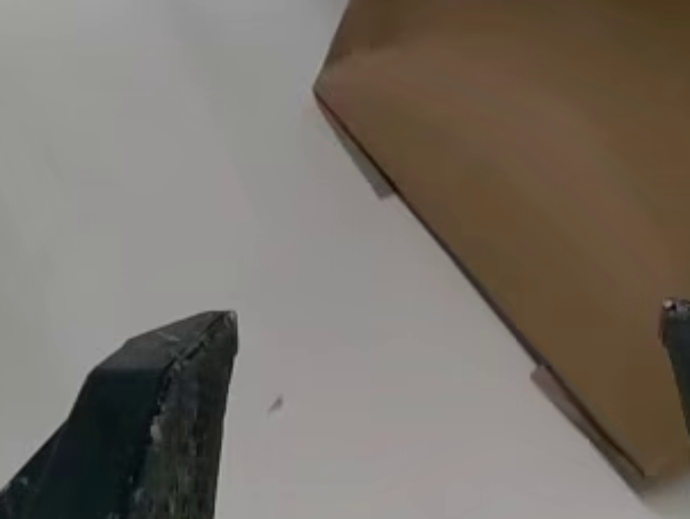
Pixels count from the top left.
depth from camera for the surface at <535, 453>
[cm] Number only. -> 29.3
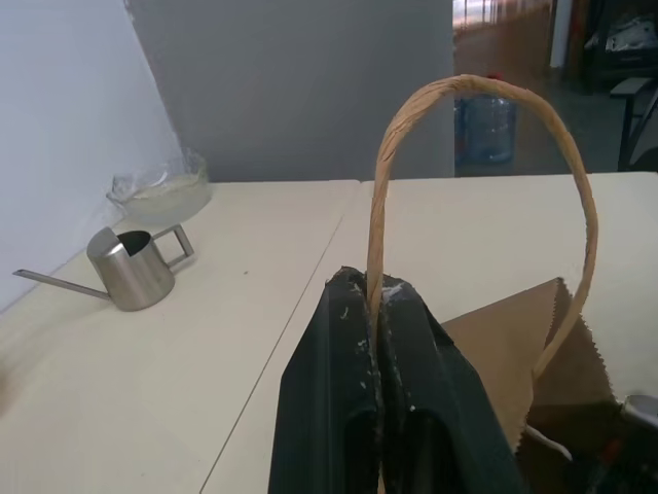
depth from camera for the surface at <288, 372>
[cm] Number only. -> 6.7
